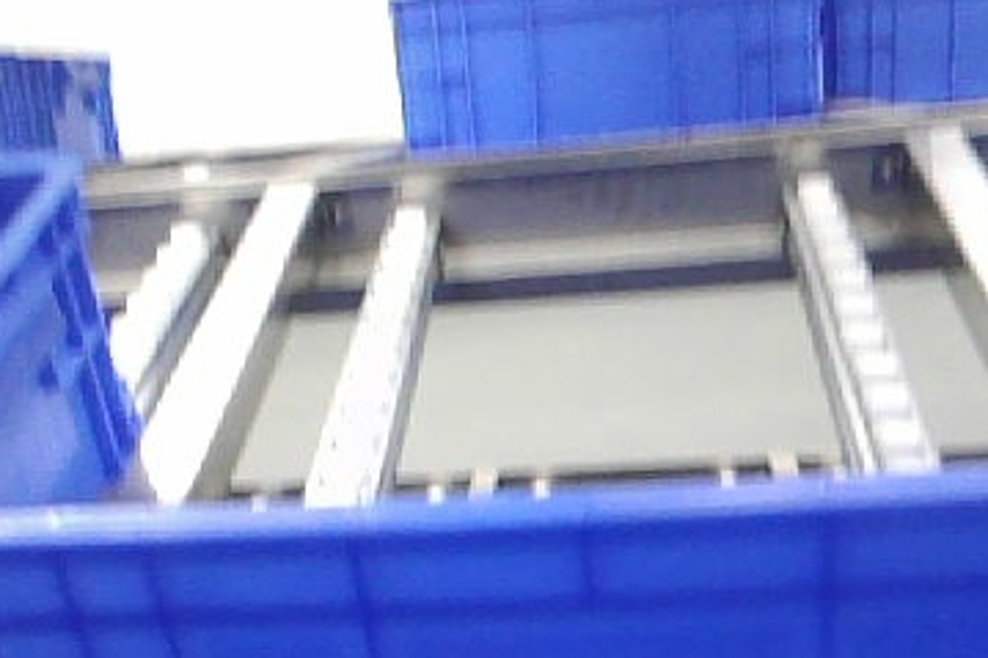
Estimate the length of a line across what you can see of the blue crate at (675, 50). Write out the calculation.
True span ≈ 42.4 cm
Edges: (401, 79), (814, 38)
Span in pixels = √((814 − 401)² + (79 − 38)²) = 415 px
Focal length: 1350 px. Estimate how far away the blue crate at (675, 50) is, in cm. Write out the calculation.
Depth = focal length × true span ÷ span in pixels = 1350 × 42.4 ÷ 415 = 137.9 cm
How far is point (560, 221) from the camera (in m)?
1.070
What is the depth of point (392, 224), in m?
1.067
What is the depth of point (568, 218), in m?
1.068
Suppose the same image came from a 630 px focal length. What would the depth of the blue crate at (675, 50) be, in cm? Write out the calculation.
Depth = focal length × true span ÷ span in pixels = 630 × 42.4 ÷ 415 = 64.4 cm
